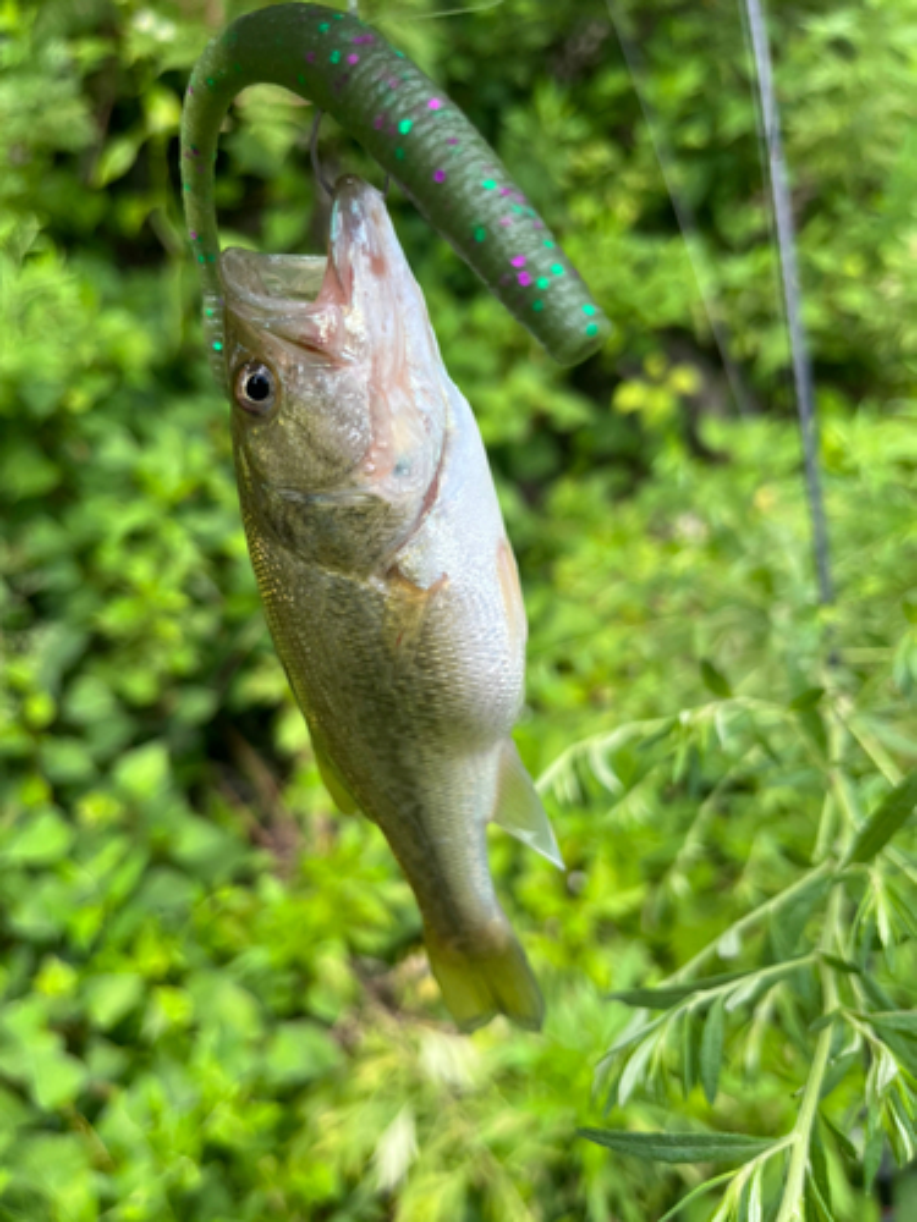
the green leaf at column 681, row 1145 depth (from camera) - 298 mm
